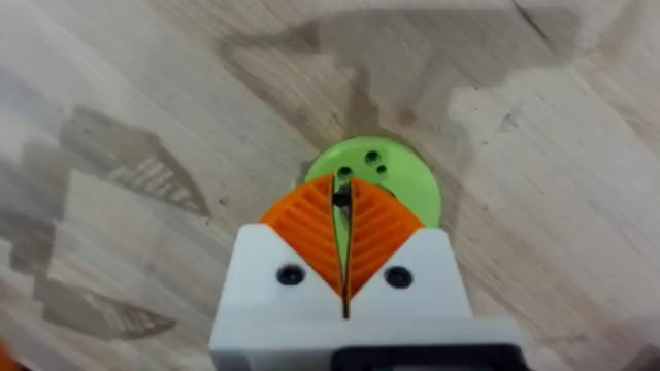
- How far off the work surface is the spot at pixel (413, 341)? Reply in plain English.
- Measured up from the work surface, the spot at pixel (413, 341) is at 6.6 in.
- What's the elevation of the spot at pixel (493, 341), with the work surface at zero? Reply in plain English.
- Relative to the work surface, the height of the spot at pixel (493, 341) is 6.5 in.
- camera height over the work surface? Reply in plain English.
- The camera is 9.3 in above the work surface.
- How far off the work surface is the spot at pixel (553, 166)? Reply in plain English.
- The spot at pixel (553, 166) is 0.0 in above the work surface.
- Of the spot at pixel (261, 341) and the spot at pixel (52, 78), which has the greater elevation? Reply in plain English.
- Of the spot at pixel (261, 341) and the spot at pixel (52, 78), the spot at pixel (261, 341) is higher.
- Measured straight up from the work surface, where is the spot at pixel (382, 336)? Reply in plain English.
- The spot at pixel (382, 336) is 6.6 in above the work surface.
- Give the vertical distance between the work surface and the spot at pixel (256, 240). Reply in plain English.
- Relative to the work surface, the height of the spot at pixel (256, 240) is 4.9 in.
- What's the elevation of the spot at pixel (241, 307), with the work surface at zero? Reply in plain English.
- Relative to the work surface, the height of the spot at pixel (241, 307) is 6.0 in.
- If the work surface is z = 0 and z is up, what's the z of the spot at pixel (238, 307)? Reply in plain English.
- Relative to the work surface, the height of the spot at pixel (238, 307) is 6.0 in.
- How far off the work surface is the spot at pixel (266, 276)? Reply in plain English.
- Measured up from the work surface, the spot at pixel (266, 276) is at 5.6 in.
